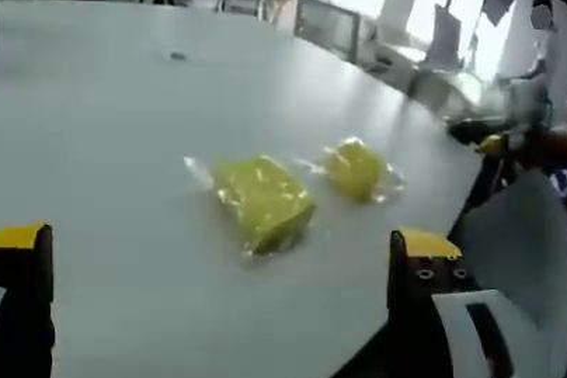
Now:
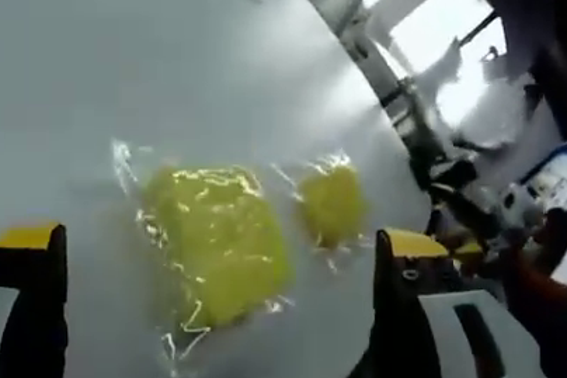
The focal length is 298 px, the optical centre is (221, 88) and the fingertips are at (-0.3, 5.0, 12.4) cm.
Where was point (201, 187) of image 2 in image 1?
[244, 166]
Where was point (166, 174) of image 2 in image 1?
[223, 164]
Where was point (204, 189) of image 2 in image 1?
[246, 167]
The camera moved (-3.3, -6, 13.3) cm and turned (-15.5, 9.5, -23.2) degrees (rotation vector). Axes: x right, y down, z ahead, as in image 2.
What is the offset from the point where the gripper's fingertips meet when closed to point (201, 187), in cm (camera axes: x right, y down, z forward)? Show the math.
Same point in image 1: (244, 166)
Lens distortion: small
With the camera's turn undone = (244, 166) rotated by (15.5, -9.5, 23.2) degrees = (180, 79)
Parallax in y = 79 − 187 = -108 px
Pixels from centre = 79 − 88 = -9 px
Depth = (focal length × move down − pixels from centre × move ahead) / parallax = (298 × (-6) − (-9) × 13.3) / (-108) = (-1788 − (-119.7)) / (-108) = -1668.3 / (-108) = 15.4 cm
Right of the camera ≈ -1.1 cm
Down from the camera ≈ 5.4 cm
From the fingertips = (right, down, depth) − fingertips = (-1.1, 5.4, 15.4) − (-0.3, 5.0, 12.4) = (-0.8, 0.4, 3.0) cm
Between the fingers? no
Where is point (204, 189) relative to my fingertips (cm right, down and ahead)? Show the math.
Same point in image 1: (246, 167)
Lens distortion: small
With the camera's turn undone = (246, 167) rotated by (15.5, -9.5, 23.2) degrees = (181, 80)
Parallax in y = 80 − 189 = -109 px
Pixels from centre = 80 − 88 = -8 px
Depth = (focal length × move down − pixels from centre × move ahead) / parallax = (298 × (-6) − (-8) × 13.3) / (-109) = (-1788 − (-106.4)) / (-109) = -1681.6 / (-109) = 15.4 cm
Right of the camera ≈ -0.9 cm
Down from the camera ≈ 5.4 cm
From the fingertips = (right, down, depth) − fingertips = (-0.9, 5.4, 15.4) − (-0.3, 5.0, 12.4) = (-0.6, 0.4, 3.0) cm
Between the fingers? no
